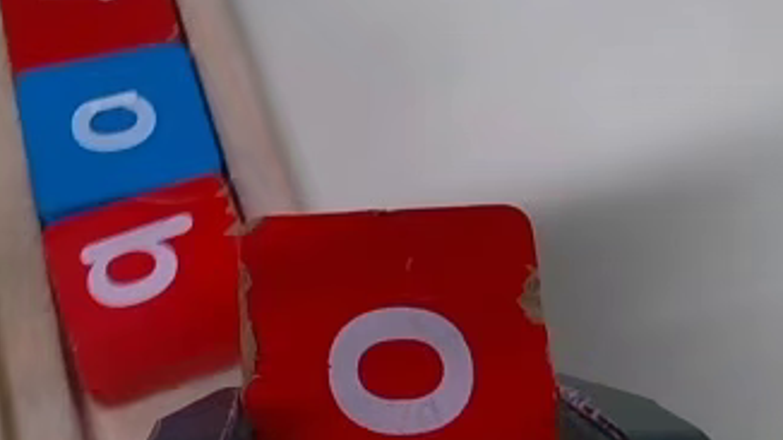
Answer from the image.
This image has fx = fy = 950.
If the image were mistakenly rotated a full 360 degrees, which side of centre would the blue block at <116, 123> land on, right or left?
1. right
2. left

2

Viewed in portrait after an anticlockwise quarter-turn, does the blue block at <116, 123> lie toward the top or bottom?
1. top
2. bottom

2

